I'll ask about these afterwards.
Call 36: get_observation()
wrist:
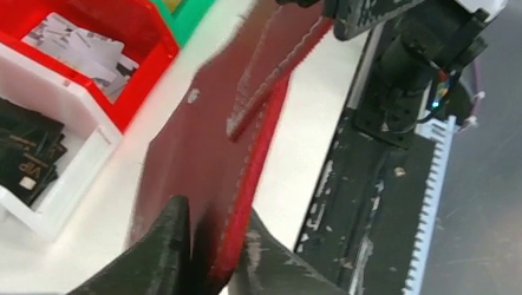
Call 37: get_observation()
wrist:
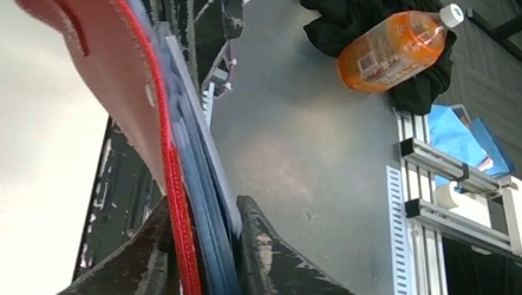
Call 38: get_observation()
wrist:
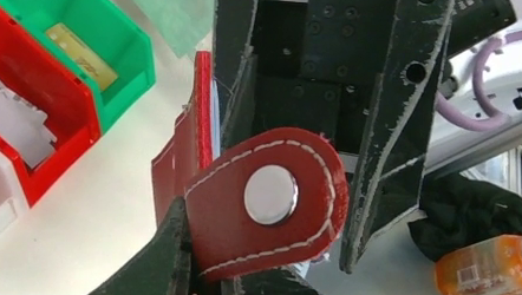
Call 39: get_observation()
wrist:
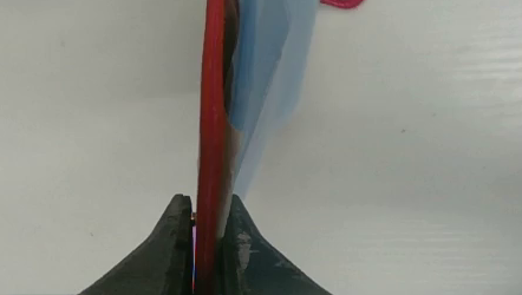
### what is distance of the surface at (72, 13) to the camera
Close to 28.0 cm.

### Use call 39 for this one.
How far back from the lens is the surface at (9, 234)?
Depth: 34.1 cm.

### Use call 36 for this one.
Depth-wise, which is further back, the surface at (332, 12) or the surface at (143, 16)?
The surface at (143, 16) lies farther out.

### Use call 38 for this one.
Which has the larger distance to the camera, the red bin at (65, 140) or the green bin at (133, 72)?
The green bin is more distant.

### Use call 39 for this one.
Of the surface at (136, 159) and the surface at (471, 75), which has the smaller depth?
It looks like the surface at (471, 75) is nearer.

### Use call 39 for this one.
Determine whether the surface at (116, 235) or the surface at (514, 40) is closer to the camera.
The surface at (514, 40) is closer to the camera.

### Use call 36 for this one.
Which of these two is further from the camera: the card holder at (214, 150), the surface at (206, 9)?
The surface at (206, 9) is further away.

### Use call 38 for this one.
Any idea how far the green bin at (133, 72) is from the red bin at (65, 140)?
approx 13.2 cm

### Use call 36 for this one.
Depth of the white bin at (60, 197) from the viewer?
About 42.6 cm from the camera.

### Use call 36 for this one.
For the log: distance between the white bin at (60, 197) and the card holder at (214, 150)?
33.2 cm or so.

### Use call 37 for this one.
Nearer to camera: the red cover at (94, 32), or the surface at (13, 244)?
The red cover at (94, 32) is closer.

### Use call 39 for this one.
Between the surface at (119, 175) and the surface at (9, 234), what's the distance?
~10.4 cm

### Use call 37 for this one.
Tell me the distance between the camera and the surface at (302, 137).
Depth: 76.8 cm.

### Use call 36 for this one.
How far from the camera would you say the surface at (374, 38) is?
That's 65.4 cm.

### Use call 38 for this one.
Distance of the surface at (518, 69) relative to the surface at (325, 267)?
Around 40.7 cm, point to point.

